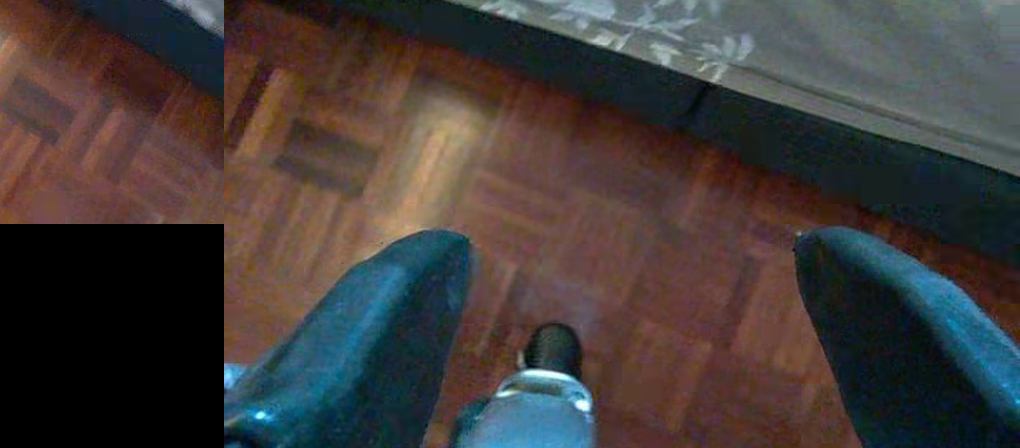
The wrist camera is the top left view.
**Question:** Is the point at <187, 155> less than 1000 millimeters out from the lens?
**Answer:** yes

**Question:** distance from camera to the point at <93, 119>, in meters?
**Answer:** It's roughly 0.693 meters from the lens.

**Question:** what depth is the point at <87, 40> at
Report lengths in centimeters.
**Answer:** Roughly 70.6 centimeters.

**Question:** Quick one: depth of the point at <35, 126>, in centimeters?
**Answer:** Somewhere near 66.6 centimeters.

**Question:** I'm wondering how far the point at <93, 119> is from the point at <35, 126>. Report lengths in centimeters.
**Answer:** roughly 10.2 centimeters

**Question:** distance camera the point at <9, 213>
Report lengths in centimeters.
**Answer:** 63.2 centimeters, roughly.

